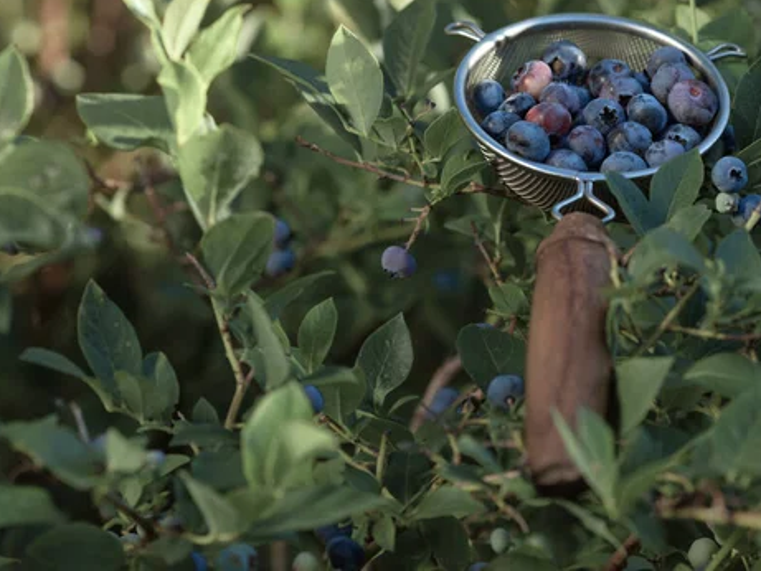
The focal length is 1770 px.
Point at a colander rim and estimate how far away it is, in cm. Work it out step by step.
Position in the image: (585, 23)
Opposite edges: (453, 83), (727, 86)
Size in the image = √((727 − 453)² + (86 − 83)²) = 274 px
Actual size ≈ 9.5 cm
Depth = focal length × actual size ÷ size in the image = 1770 × 9.5 ÷ 274 = 61.4 cm
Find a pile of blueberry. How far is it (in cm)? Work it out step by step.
Position in the image: (598, 111)
Opposite edges: (476, 108), (717, 111)
Size in the image = √((717 − 476)² + (111 − 108)²) = 241 px
Actual size ≈ 7.9 cm
Depth = focal length × actual size ÷ size in the image = 1770 × 7.9 ÷ 241 = 58.0 cm
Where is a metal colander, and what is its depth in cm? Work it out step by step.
Position in the image: (595, 47)
Opposite edges: (463, 116), (743, 56)
Size in the image = √((743 − 463)² + (116 − 56)²) = 286 px
Actual size ≈ 10.0 cm
Depth = focal length × actual size ÷ size in the image = 1770 × 10.0 ÷ 286 = 61.9 cm
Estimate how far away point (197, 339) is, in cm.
80.9
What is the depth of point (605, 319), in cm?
47.7
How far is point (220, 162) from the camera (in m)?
0.521
